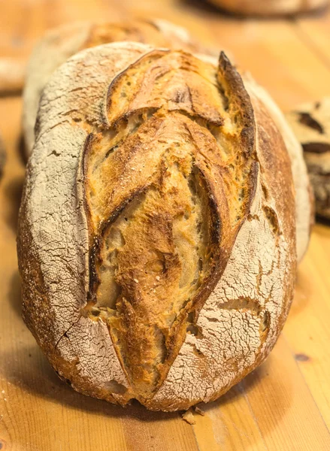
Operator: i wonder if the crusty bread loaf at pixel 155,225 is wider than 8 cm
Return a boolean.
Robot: true
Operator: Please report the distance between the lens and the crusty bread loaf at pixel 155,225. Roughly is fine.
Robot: 54 cm
